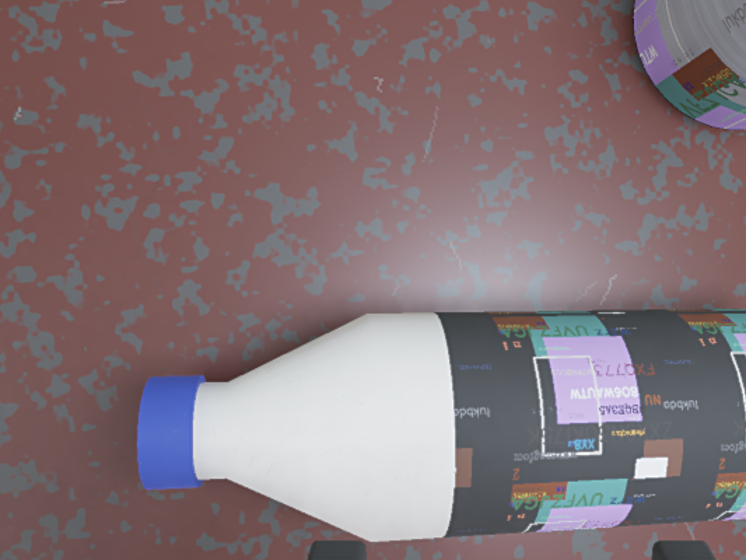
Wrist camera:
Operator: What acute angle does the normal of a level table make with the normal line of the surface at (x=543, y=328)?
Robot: 59°.
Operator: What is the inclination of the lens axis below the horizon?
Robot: 85°.
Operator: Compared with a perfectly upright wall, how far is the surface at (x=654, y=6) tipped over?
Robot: 0°.
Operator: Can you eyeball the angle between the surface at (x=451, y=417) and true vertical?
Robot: 79°.
